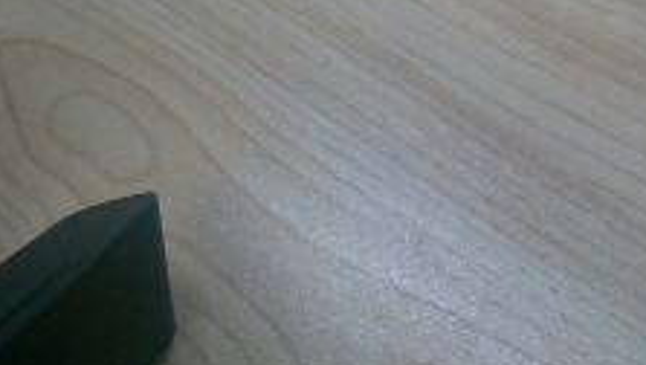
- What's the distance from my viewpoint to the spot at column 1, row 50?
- 12.1 cm.
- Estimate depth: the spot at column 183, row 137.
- 10.7 cm.
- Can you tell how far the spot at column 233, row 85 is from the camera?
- 11.1 cm.
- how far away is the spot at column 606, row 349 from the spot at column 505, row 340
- 1.4 cm.
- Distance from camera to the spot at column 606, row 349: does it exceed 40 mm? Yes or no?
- Yes.
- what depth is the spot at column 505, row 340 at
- 8.5 cm.
